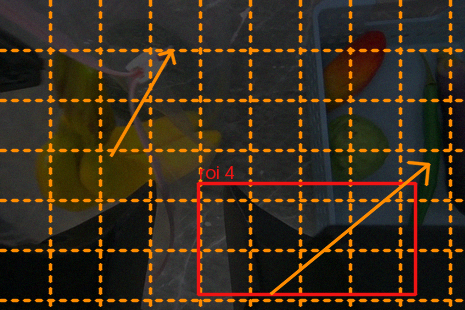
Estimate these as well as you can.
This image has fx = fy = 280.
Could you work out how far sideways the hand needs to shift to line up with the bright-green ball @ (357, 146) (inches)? right: 6.4 inches
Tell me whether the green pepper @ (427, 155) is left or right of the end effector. right
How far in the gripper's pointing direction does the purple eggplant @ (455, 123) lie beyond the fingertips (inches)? 5.7 inches
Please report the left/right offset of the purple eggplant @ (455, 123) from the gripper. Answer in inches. right: 11.4 inches
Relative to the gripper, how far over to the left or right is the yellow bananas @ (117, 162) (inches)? left: 2.4 inches
